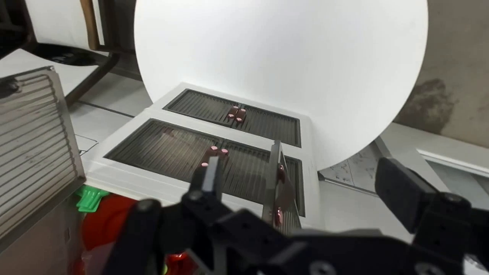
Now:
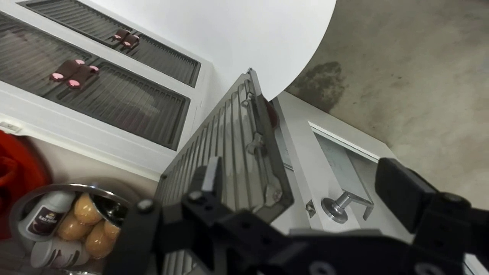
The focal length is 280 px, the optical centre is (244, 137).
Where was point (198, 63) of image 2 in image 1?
[297, 120]
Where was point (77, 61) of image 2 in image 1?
[212, 147]
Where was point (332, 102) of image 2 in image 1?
[442, 122]
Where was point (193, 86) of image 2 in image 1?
[299, 146]
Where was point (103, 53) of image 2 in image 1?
[226, 134]
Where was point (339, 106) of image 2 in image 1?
[451, 124]
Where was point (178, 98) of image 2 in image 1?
[291, 162]
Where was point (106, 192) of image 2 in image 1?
hidden
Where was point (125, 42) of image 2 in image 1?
[237, 119]
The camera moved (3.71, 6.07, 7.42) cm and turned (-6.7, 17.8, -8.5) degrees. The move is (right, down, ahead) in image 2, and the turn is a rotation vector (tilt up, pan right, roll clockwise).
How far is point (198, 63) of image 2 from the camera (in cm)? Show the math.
Match in image 1: (297, 120)
Lens distortion: small
Without the rotation = (297, 120) rotated by (6.7, -17.8, 8.5) degrees = (214, 89)
Disparity in y = 89 - 63 = 26 px
Pixels from centre = 89 - 137 = -48 px
Depth = (focal length * move down - pixels from centre * move ahead) / disparity = (280 * 6.07 - (-48) * 7.42) / 26 = (1699.6 - (-356.16)) / 26 = 2055.76 / 26 = 79.1 cm
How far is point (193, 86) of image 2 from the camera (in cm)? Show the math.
Match in image 1: (299, 146)
Lens distortion: small
Without the rotation = (299, 146) rotated by (6.7, -17.8, 8.5) degrees = (212, 115)
Disparity in y = 115 - 86 = 29 px
Pixels from centre = 115 - 137 = -22 px
Depth = (focal length * move down - pixels from centre * move ahead) / disparity = (280 * 6.07 - (-22) * 7.42) / 29 = (1699.6 - (-163.24)) / 29 = 1862.84 / 29 = 64.2 cm
